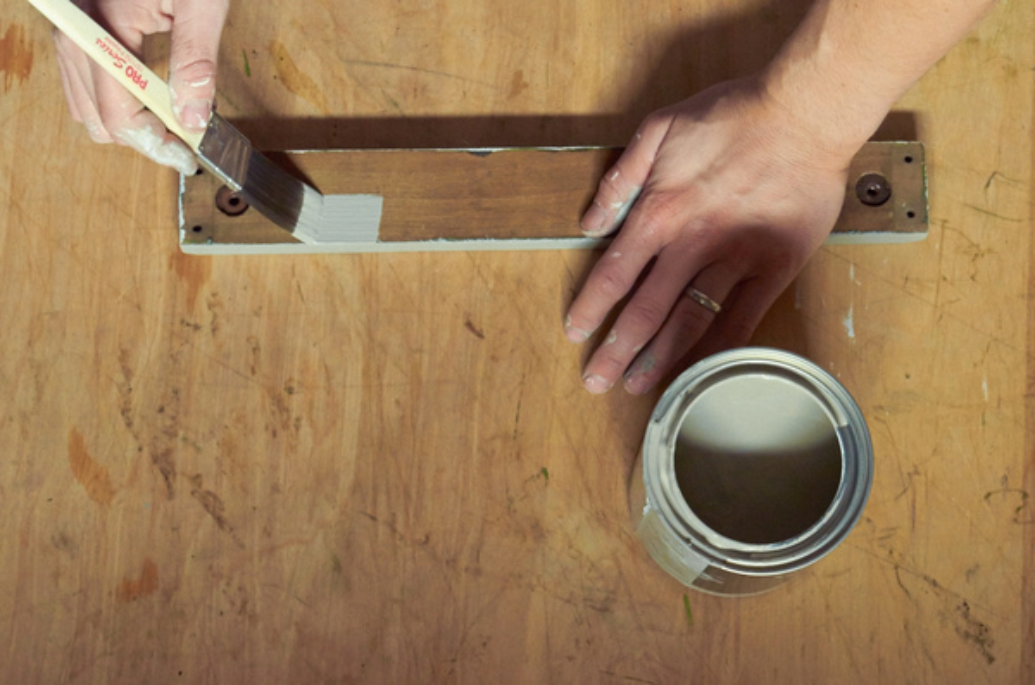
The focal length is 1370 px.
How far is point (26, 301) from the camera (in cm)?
76.1
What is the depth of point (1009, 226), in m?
0.77
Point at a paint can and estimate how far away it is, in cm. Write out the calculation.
Position in the image: (751, 471)
Edges: (677, 578), (820, 368)
Size in the image = √((820 - 677)² + (578 - 368)²) = 254 px
Physical size ≈ 12.0 cm
Depth = focal length × physical size / size in the image = 1370 × 12.0 / 254 = 64.7 cm
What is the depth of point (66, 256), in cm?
76.6
